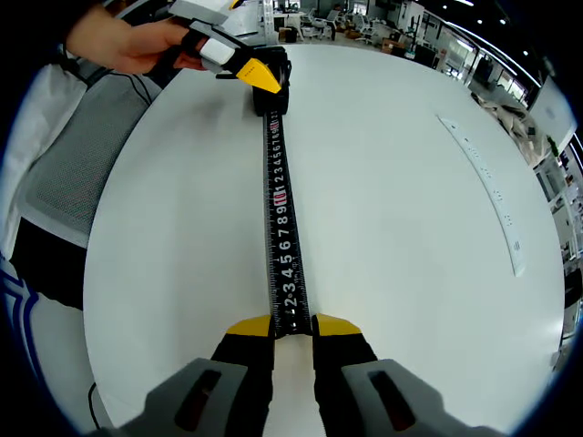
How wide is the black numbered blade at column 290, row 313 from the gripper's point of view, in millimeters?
22 mm

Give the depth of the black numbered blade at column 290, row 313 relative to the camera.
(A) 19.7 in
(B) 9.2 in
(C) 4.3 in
(C)

